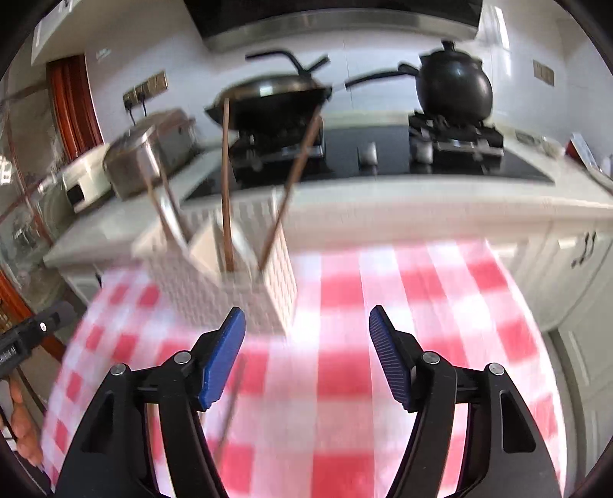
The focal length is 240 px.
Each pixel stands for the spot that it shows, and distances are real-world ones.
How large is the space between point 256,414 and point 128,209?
590 millimetres

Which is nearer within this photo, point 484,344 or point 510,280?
point 484,344

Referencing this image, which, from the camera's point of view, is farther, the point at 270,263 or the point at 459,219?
the point at 459,219

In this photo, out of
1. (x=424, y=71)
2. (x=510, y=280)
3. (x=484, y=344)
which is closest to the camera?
(x=484, y=344)

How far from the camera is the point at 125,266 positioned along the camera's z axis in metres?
0.444

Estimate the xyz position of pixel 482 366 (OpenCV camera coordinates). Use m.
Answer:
(0.194, 0.125, 0.187)

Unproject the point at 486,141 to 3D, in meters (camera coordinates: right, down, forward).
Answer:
(0.430, -0.268, 0.399)

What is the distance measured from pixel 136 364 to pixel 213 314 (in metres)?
0.170

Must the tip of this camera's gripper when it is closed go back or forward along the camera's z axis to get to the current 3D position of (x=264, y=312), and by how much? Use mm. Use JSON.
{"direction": "forward", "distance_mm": 103}

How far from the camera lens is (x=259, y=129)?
17.69 inches

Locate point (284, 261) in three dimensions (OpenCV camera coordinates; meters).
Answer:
(-0.026, 0.008, 0.260)

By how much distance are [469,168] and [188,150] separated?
0.774 m

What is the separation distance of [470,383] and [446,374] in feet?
0.047

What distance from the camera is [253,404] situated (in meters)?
0.208

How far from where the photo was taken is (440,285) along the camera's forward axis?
0.287 meters

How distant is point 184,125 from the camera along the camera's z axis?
60.8 cm

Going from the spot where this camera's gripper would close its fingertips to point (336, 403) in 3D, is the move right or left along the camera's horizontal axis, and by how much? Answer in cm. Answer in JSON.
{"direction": "right", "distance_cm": 2.7}

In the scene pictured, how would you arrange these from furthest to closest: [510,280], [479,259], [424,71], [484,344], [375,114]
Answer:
[375,114] → [424,71] → [479,259] → [510,280] → [484,344]

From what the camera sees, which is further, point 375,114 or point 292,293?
point 375,114

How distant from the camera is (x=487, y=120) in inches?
17.03

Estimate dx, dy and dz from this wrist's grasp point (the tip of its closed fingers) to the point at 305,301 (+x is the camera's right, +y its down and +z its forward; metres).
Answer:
(-0.005, 0.027, 0.180)

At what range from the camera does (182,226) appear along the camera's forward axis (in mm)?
258

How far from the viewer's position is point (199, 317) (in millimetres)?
263

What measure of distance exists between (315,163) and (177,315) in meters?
0.360

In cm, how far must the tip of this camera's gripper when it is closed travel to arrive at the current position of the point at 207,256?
14.2

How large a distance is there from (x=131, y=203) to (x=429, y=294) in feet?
2.431

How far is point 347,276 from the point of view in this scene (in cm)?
33.1
